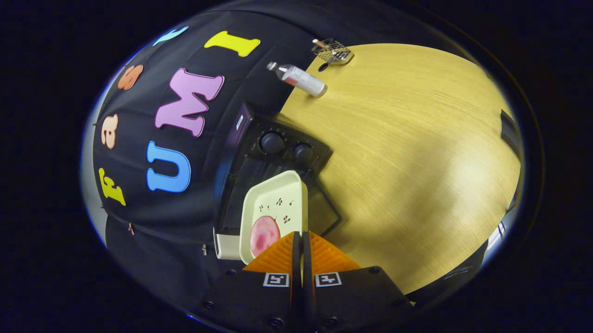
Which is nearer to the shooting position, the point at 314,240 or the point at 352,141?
the point at 314,240

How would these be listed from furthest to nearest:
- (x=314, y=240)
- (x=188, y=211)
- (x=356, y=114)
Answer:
1. (x=188, y=211)
2. (x=356, y=114)
3. (x=314, y=240)

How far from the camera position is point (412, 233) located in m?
0.153

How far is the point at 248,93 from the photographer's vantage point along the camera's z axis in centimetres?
61.8

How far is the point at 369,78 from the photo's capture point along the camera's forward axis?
10.27 inches

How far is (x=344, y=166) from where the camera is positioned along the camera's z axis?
0.954 feet

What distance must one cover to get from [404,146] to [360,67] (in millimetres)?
292

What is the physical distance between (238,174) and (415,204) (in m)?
0.281

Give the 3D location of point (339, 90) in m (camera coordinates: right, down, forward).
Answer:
(0.104, -0.252, 0.343)

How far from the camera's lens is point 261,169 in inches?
10.06

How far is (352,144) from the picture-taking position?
285mm

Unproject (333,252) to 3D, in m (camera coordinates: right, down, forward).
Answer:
(0.025, 0.071, 0.100)

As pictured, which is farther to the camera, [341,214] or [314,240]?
[341,214]

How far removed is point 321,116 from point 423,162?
0.979 feet

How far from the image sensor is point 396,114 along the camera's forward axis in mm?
208

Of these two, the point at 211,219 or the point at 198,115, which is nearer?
the point at 198,115

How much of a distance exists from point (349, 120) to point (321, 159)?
120 mm

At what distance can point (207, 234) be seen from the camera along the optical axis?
2.881ft

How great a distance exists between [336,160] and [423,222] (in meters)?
0.220

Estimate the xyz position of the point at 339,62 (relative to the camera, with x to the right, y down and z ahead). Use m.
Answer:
(0.119, -0.388, 0.333)

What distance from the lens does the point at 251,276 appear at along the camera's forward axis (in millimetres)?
62

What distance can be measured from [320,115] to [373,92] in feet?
0.557

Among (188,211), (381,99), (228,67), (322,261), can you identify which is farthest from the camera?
(188,211)
